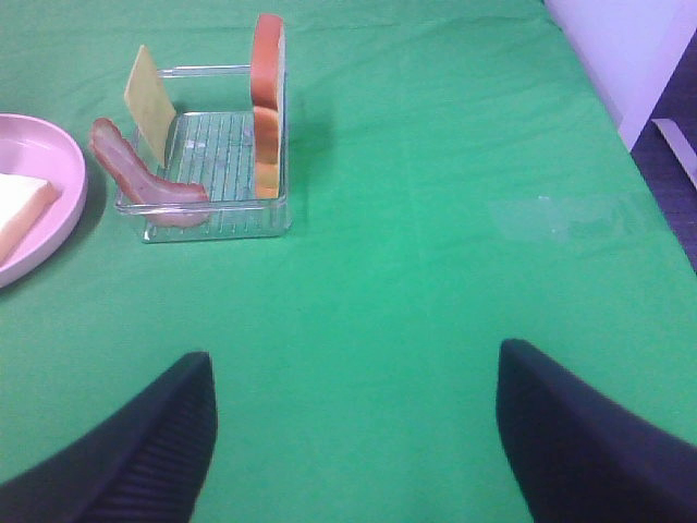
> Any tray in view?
Yes.
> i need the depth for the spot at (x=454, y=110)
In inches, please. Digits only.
22.4
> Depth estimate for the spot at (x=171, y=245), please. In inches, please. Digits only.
17.8
